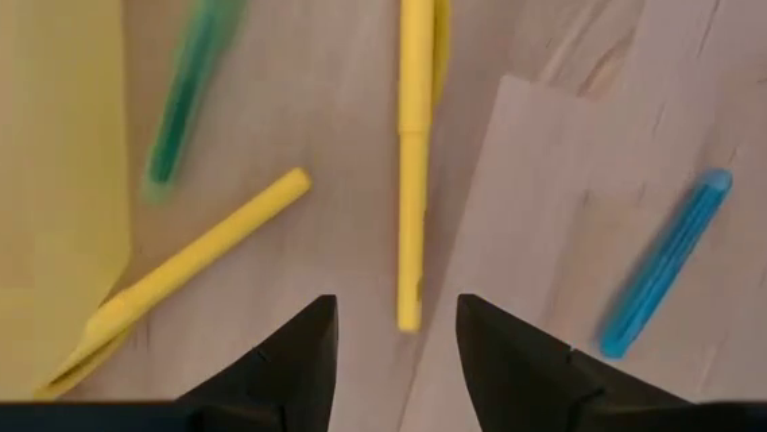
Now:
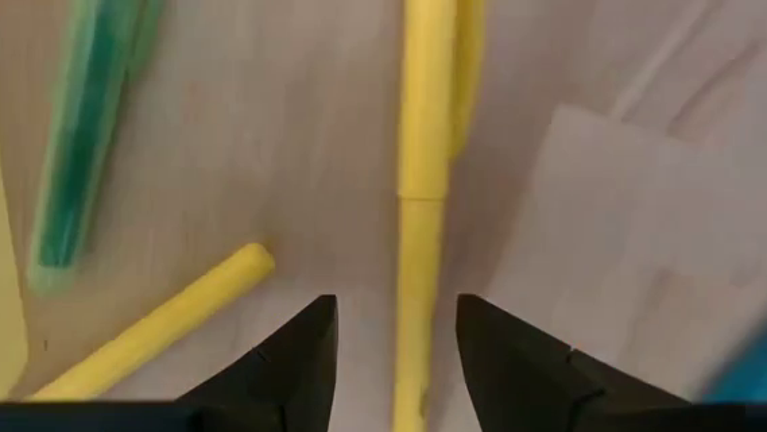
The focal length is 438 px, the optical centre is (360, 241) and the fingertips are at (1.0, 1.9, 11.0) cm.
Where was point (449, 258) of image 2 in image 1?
[434, 180]
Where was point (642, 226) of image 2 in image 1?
[569, 161]
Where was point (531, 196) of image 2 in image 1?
[488, 144]
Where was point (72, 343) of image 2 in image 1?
[161, 246]
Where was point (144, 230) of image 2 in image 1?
[223, 155]
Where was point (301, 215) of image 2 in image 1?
[331, 147]
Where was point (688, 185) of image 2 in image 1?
[598, 131]
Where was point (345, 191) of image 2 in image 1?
[361, 129]
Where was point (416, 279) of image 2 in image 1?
[412, 191]
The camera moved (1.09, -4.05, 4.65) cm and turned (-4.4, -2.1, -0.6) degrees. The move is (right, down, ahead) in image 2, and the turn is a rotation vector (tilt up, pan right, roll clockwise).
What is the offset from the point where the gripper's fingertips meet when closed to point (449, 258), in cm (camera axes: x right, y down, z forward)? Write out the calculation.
Match in image 1: (434, 180)
Lens distortion: small
With the camera's turn undone = (434, 180) rotated by (4.4, 2.1, 0.6) degrees = (453, 146)
Shift in y = 146 - 258 = -112 px
Pixels from centre = 146 - 241 = -95 px
Depth = (focal length * move down - pixels from centre * move ahead) / shift = (438 * (-4.05) - (-95) * 4.65) / (-112) = (-1773.9 - (-441.75)) / (-112) = -1332.15 / (-112) = 11.9 cm
Right of the camera = (x - centre x) * depth / focal length = (449 - 360) * 11.9 / 438 = 2.4 cm
Down from the camera = (y - centre y) * depth / focal length = (258 - 241) * 11.9 / 438 = 0.5 cm
Offset = (right, down, depth) - fingertips = (2.4, 0.5, 11.9) - (1.0, 1.9, 11.0) = (1.4, -1.4, 0.9) cm
Would closing now pinch that exact spot? maybe
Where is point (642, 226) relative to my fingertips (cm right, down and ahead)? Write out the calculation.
Match in image 1: (569, 161)
Lens distortion: small
With the camera's turn undone = (569, 161) rotated by (4.4, 2.1, 0.6) degrees = (594, 126)
Shift in y = 126 - 226 = -100 px
Pixels from centre = 126 - 241 = -115 px
Depth = (focal length * move down - pixels from centre * move ahead) / shift = (438 * (-4.05) - (-115) * 4.65) / (-100) = (-1773.9 - (-534.75)) / (-100) = -1239.15 / (-100) = 12.4 cm
Right of the camera = (x - centre x) * depth / focal length = (642 - 360) * 12.4 / 438 = 8.0 cm
Down from the camera = (y - centre y) * depth / focal length = (226 - 241) * 12.4 / 438 = -0.4 cm
Offset = (right, down, depth) - fingertips = (8.0, -0.4, 12.4) - (1.0, 1.9, 11.0) = (7.0, -2.3, 1.4) cm
Would closing now pinch that exact spot? no
